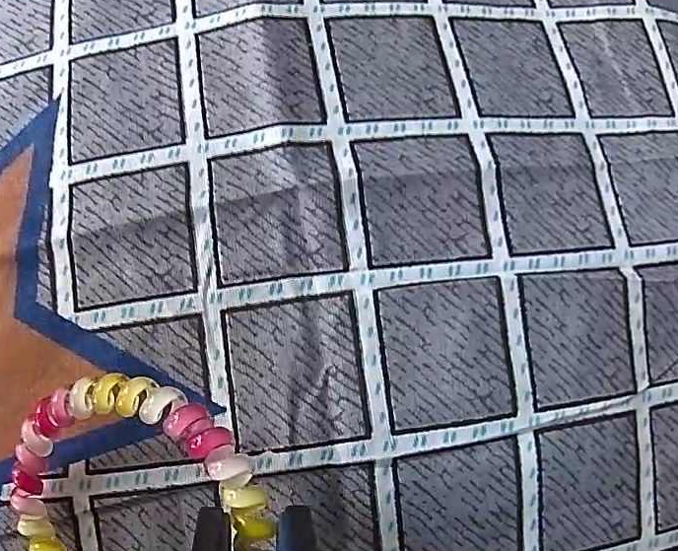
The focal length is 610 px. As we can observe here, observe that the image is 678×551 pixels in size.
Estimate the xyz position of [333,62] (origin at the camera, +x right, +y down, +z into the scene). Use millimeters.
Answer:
(0, -62, 170)

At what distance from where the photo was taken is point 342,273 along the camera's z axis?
0.157 meters

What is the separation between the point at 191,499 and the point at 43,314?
0.063 m

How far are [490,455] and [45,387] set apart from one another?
0.388 feet

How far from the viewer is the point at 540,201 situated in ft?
0.545

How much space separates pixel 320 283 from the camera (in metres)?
0.156

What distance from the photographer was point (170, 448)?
0.142 meters

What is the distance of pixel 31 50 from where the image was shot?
16.5cm

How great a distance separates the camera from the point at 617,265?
0.163 m

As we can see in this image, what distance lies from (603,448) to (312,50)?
0.138 meters

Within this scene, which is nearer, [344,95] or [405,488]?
[405,488]

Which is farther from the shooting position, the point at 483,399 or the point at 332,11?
the point at 332,11

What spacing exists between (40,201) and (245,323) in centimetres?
6.8

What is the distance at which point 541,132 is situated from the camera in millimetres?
172

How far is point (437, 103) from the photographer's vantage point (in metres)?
0.170

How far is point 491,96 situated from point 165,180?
0.097 meters

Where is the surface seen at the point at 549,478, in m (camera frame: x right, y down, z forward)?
(0.058, 0.052, 0.149)

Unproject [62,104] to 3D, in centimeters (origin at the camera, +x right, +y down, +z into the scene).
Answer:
(-7.9, -5.3, 16.2)

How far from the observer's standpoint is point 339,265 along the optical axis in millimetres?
157

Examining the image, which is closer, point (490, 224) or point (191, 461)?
point (191, 461)

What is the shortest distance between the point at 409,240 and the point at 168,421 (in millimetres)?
78
